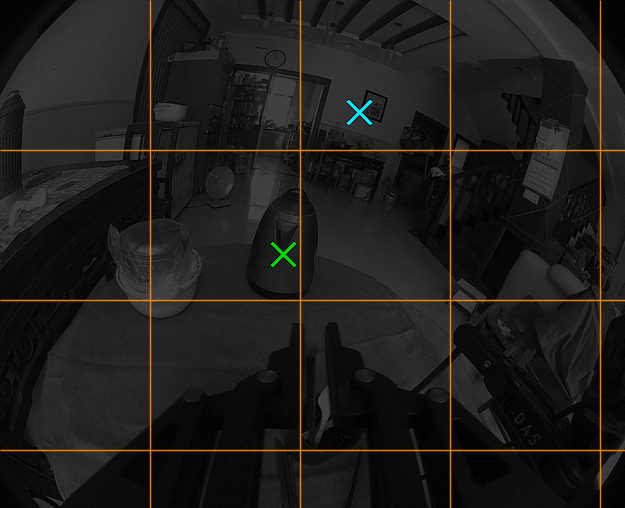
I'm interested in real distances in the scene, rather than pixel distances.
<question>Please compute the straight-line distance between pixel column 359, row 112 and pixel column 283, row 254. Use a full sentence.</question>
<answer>Pixel column 359, row 112 and pixel column 283, row 254 sit about 167.3 inches from each other.</answer>
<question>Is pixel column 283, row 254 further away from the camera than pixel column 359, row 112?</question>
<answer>no</answer>
